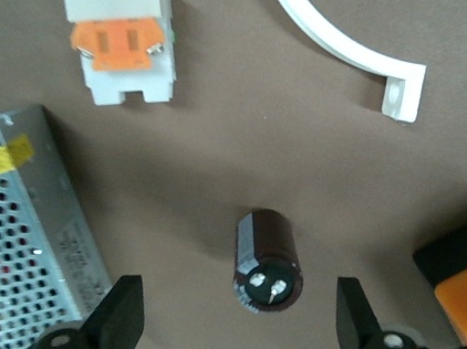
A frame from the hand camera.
(1) Left of the end effector or right of it, where's the capacitor near (268, 281)?
Solution: Right
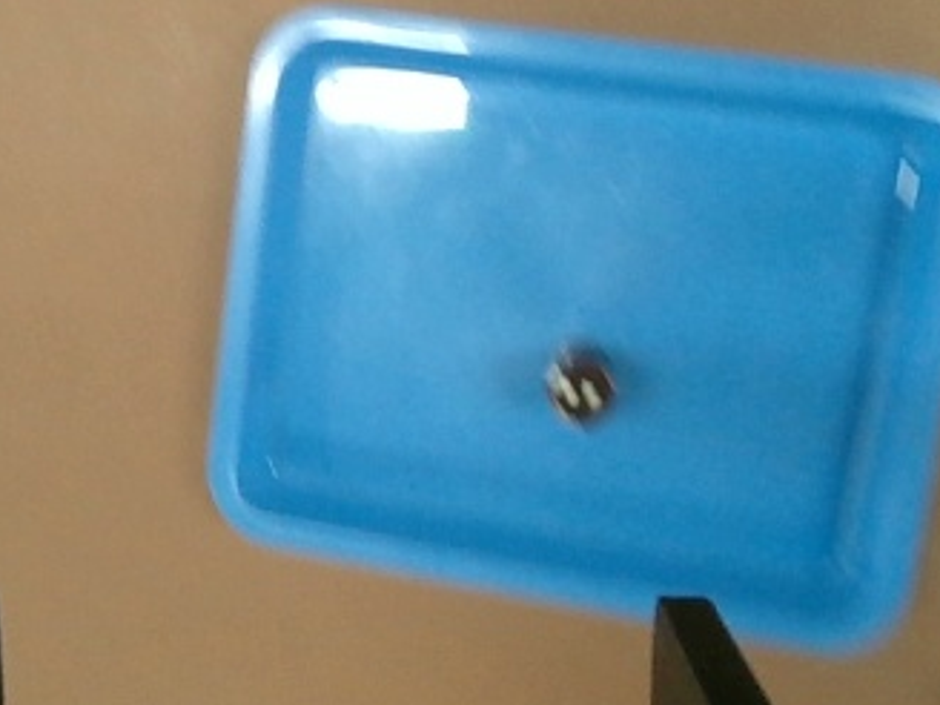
(2) Left of the end effector or right of it, where's the blue tray near (474, 204)?
Solution: Right
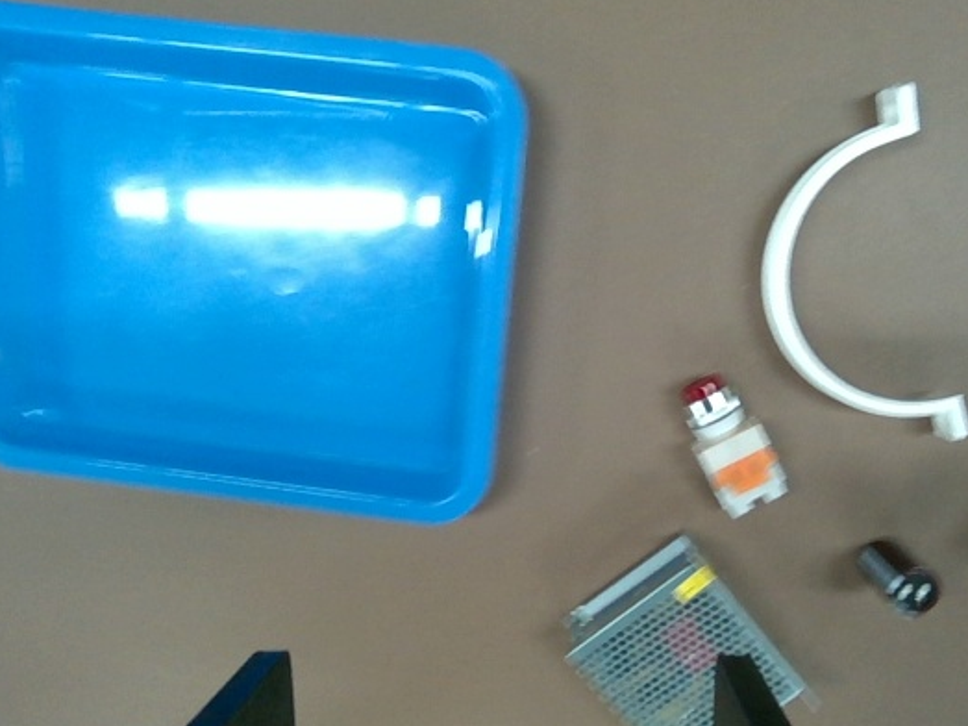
(3) Left of the end effector or right of it, where's the capacitor near (905, 582)?
Solution: Right
